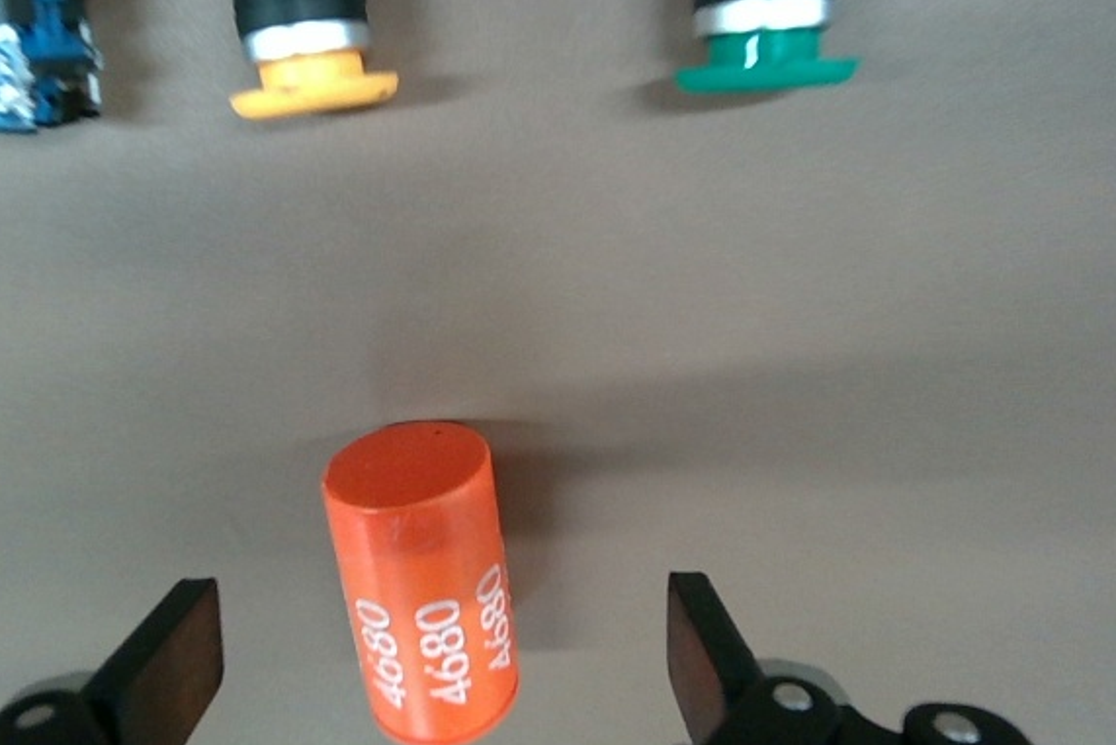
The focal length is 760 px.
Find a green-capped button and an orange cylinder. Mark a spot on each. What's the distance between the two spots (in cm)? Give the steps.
Green-capped button: at (761, 4), depth ≈ 15.5 cm
Orange cylinder: at (423, 611), depth ≈ 19.7 cm
Offset in the image plane ≈ 15.9 cm
Depth offset = 19.7 − 15.5 = 4.2 cm
Distance = √(offset in the image plane² + depth offset²) = √(15.9² + 4.2²) = 16.4 cm
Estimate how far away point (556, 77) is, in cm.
18.9
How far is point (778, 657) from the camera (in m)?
0.239
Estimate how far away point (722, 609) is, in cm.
13.2
